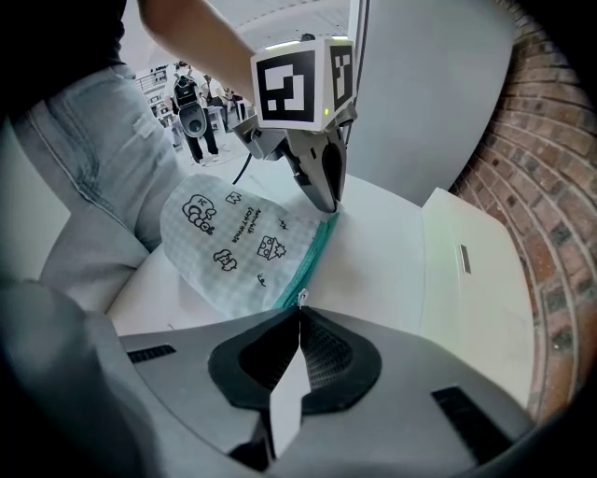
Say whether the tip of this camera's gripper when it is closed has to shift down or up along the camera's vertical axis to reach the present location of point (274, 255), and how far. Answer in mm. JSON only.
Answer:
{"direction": "up", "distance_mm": 37}

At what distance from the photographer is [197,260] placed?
4.40 inches

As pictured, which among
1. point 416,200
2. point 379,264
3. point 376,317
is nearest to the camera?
point 376,317

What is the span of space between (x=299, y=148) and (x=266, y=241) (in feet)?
0.316

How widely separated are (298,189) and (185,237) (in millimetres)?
193

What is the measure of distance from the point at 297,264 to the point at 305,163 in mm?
105

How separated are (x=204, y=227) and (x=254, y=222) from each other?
0.164 feet

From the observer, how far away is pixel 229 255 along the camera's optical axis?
0.412 feet

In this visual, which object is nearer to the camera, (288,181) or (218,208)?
(218,208)

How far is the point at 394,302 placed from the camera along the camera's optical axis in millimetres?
134

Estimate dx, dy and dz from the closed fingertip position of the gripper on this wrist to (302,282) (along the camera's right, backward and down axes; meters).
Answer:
(0.009, -0.029, -0.011)

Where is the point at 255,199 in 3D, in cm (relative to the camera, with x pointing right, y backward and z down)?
(-5.2, -15.2, -4.6)

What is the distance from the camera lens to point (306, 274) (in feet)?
0.459

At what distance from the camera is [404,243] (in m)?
0.182

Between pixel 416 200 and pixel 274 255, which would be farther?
pixel 416 200

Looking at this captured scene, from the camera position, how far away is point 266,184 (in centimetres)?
25.3

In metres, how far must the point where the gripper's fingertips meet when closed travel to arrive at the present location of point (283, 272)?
0.038

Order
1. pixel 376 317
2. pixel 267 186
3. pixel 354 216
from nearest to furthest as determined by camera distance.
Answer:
pixel 376 317 → pixel 354 216 → pixel 267 186

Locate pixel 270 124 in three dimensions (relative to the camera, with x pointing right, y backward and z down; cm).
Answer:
(-2.6, -9.8, -9.8)

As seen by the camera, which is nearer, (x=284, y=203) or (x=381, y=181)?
(x=284, y=203)

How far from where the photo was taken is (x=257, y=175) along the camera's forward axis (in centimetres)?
27.1

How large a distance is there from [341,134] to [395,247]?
17.2 cm

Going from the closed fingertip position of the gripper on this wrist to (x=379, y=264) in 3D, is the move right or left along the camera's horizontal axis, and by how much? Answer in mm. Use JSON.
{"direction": "right", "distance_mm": 106}

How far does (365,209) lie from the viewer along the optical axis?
0.733 feet

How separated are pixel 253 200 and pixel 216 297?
106mm

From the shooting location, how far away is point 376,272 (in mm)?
156

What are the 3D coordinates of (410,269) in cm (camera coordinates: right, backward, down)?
(14.6, -15.7, 3.9)
